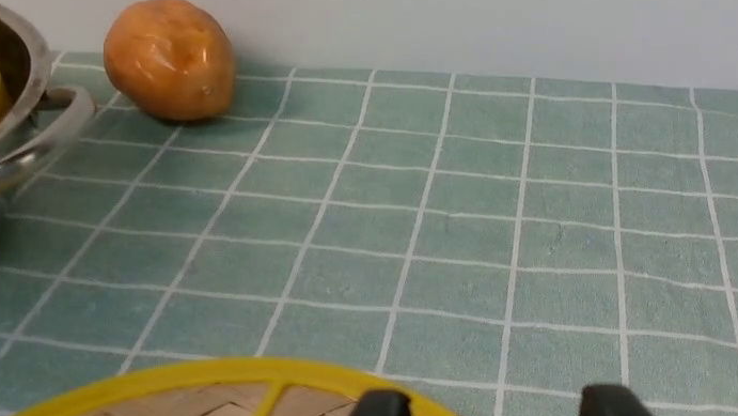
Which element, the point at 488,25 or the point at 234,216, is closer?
the point at 234,216

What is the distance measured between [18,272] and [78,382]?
0.079m

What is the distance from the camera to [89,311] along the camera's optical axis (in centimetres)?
38.1

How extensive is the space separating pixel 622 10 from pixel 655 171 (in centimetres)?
9.9

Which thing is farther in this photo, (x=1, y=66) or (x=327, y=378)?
(x=1, y=66)

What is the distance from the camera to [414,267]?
400 mm

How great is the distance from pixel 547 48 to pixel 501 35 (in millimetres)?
26

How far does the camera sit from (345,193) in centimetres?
45.2

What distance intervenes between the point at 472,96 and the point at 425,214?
0.117 m

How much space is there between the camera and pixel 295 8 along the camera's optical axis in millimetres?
546

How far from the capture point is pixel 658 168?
46.2cm

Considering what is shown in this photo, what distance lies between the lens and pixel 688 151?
1.554ft

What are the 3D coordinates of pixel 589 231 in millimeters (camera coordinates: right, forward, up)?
(97, 420, -10)

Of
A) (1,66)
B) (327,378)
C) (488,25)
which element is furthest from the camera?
(488,25)

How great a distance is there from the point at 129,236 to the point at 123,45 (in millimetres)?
113

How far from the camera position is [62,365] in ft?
1.163

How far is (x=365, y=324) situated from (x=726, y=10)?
269 mm

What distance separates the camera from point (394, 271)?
39.9 cm

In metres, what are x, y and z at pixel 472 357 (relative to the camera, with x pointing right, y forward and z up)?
(0.038, 0.352, -0.055)

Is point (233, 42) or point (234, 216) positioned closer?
point (234, 216)

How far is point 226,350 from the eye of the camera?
1.176 feet

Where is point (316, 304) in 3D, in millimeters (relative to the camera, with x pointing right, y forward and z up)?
(-20, 382, -38)

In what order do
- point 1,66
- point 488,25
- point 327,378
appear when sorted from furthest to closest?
point 488,25 → point 1,66 → point 327,378
